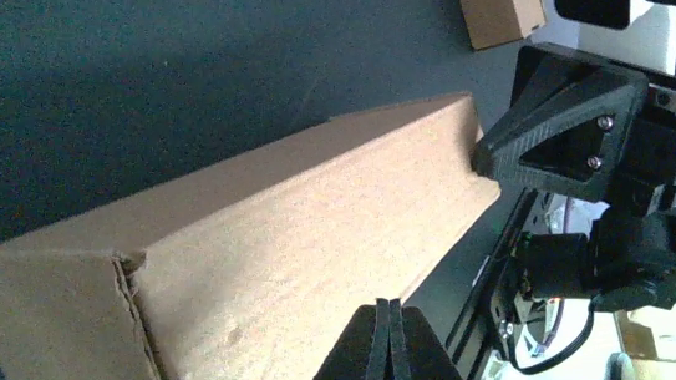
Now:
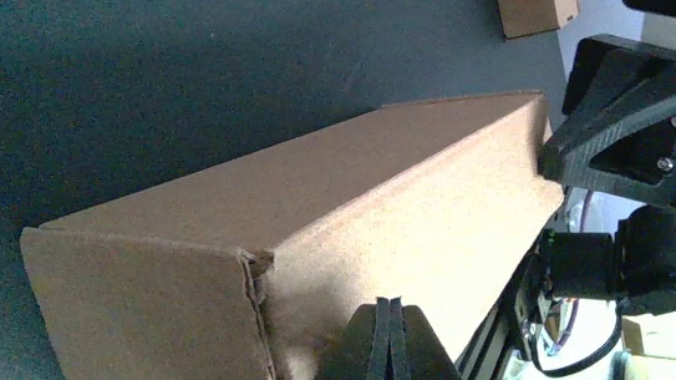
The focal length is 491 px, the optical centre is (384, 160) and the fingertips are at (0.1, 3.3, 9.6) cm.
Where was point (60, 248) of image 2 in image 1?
out of view
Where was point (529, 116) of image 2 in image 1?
[457, 116]
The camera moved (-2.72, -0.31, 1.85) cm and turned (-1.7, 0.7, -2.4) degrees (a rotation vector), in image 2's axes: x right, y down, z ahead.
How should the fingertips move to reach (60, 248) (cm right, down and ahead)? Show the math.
In image 1: out of view, so can't triangulate
Estimated depth ~ 11.3 cm
Right of the camera ~ -7.6 cm
Down from the camera ~ 2.1 cm
Offset = (right, down, depth) - fingertips = (-7.6, 2.1, 11.3) - (0.1, 3.3, 9.6) = (-7.7, -1.2, 1.7) cm
Would closing now pinch that exact spot? no
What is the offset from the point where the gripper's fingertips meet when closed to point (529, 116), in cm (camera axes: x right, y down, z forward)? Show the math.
In image 1: (457, 116)
Lens distortion: small
Corrected for the turn = (457, 116) rotated by (1.7, -0.7, 2.4) degrees = (453, 104)
Shift in x = 453 - 529 = -76 px
Pixels from centre = 453 - 384 = 69 px
Depth = (focal length * move right - pixels from centre * move ahead) / shift = (491 * (-2.72) - 69 * 1.85) / (-76) = (-1335.52 - 127.65) / (-76) = -1463.17 / (-76) = 19.3 cm
Right of the camera = (x - centre x) * depth / focal length = (529 - 384) * 19.3 / 491 = 5.7 cm
Down from the camera = (y - centre y) * depth / focal length = (116 - 160) * 19.3 / 491 = -1.7 cm
Offset = (right, down, depth) - fingertips = (5.7, -1.7, 19.3) - (0.1, 3.3, 9.6) = (5.6, -5.0, 9.7) cm
Would closing now pinch that exact spot? no
